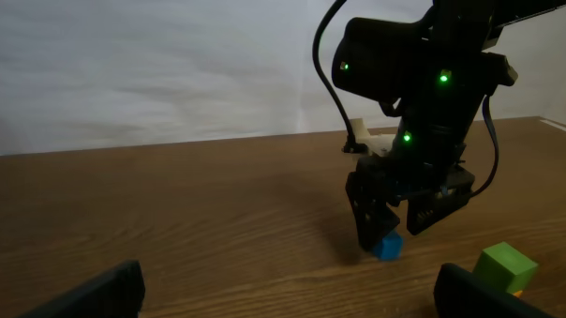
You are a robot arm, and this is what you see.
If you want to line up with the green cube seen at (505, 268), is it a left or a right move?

right

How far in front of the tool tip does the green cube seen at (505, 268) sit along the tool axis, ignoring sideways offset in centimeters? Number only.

11.6

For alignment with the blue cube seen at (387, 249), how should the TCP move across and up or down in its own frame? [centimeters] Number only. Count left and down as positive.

(-10.6, 16.8)

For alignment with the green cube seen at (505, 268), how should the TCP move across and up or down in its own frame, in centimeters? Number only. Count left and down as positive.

(-16.5, 10.0)

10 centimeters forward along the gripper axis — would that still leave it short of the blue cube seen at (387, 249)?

Yes

